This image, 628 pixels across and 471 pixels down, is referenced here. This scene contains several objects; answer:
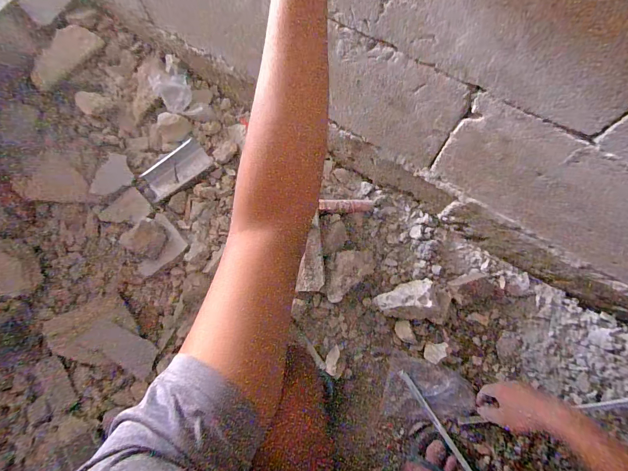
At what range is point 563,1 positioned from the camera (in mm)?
269

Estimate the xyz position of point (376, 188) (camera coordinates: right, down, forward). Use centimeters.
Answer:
(13.4, -10.1, 72.6)

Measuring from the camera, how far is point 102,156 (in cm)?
75.2

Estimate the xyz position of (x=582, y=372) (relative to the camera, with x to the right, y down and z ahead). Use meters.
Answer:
(0.484, 0.247, 0.613)

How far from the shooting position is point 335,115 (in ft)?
1.928

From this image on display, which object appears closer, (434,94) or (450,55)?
(450,55)

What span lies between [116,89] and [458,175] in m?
0.735

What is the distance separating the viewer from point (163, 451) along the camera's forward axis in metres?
0.197

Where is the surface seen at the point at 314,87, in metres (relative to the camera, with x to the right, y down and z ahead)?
(0.001, -0.125, 0.288)

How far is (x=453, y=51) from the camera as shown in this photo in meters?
0.358

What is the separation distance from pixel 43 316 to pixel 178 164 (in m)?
0.394

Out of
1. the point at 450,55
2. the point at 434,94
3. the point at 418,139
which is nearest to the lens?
the point at 450,55

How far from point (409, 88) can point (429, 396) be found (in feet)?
1.703

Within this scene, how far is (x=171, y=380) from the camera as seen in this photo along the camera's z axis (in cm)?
23.0

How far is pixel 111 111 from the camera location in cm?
75.7

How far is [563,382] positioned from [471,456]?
0.703 ft

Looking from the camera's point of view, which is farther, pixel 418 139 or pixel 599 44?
pixel 418 139

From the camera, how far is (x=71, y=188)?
0.733m

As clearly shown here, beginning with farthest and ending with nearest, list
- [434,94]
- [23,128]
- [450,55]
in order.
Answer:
[23,128] → [434,94] → [450,55]

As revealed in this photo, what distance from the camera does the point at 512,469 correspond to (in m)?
0.577

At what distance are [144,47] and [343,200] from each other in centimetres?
55.1

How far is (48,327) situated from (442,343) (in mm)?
748
